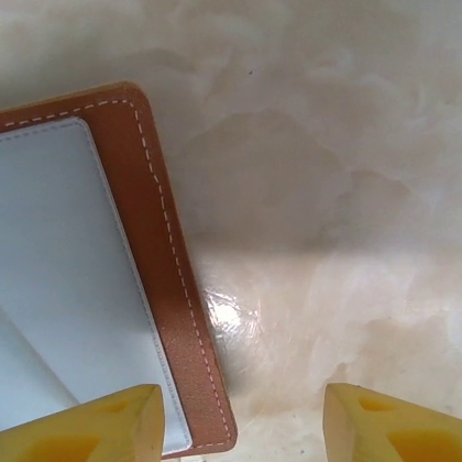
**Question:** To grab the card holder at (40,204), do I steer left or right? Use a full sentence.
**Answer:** In the photo, the card holder is found to the left of the gripper.

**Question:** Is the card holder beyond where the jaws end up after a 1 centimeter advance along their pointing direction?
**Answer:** yes

